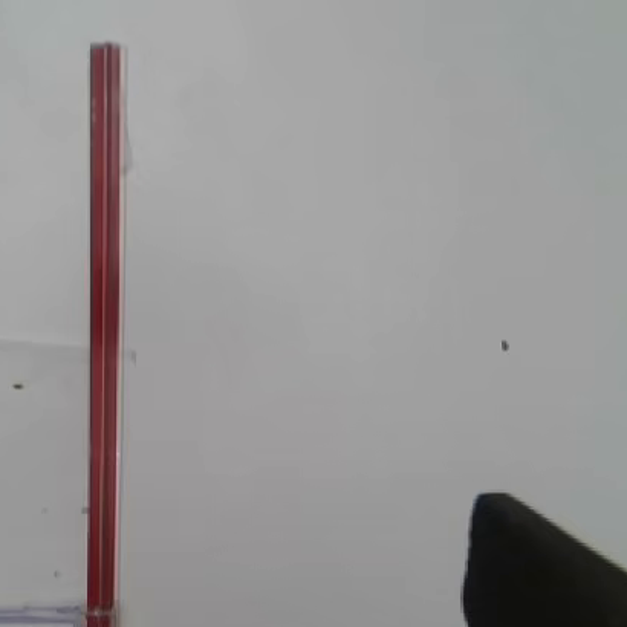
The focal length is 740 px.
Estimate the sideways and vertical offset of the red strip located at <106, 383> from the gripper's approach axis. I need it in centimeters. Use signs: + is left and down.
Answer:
3.7, 4.3
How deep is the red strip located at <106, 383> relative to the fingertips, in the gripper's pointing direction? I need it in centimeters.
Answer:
15.7
